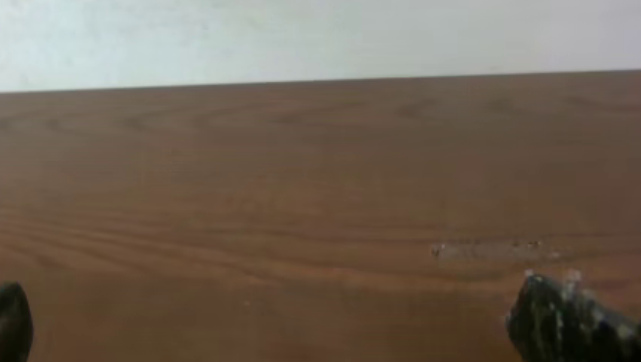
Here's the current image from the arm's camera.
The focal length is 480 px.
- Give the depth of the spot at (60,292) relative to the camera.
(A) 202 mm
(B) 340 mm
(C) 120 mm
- (B)
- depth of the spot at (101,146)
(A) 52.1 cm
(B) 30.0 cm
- (A)
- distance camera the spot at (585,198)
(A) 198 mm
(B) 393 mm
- (B)
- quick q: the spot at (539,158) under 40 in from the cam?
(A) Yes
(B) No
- (A)
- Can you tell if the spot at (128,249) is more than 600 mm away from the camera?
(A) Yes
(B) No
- (B)
